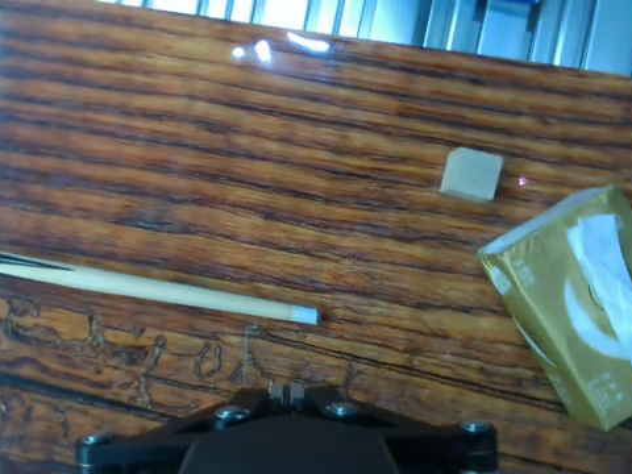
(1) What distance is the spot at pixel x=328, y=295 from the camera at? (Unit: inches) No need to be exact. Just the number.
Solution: 17
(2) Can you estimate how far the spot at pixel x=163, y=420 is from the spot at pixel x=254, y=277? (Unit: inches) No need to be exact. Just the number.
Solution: 5
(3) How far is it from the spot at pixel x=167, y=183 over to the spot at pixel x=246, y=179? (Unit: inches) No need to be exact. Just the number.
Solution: 2
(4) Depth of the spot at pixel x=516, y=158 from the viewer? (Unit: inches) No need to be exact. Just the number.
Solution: 17
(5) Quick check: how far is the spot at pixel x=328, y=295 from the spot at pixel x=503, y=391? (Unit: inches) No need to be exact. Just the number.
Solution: 6
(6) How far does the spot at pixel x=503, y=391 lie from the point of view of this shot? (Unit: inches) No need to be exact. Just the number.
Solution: 17
